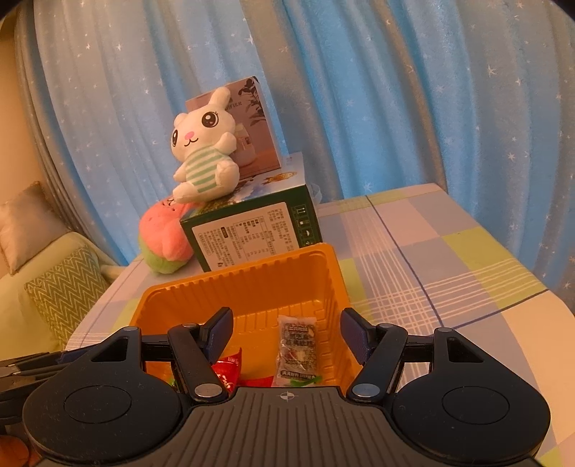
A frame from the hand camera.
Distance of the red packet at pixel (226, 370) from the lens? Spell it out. Twenty-four centimetres.
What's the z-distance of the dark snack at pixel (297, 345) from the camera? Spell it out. Twenty-six centimetres.
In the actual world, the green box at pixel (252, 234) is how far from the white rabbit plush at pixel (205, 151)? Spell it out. Fifteen centimetres.
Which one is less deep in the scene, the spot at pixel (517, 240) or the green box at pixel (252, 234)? The green box at pixel (252, 234).
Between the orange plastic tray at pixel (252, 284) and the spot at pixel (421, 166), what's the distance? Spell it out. Forty-nine centimetres.
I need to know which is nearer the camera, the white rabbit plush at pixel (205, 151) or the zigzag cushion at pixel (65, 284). The white rabbit plush.
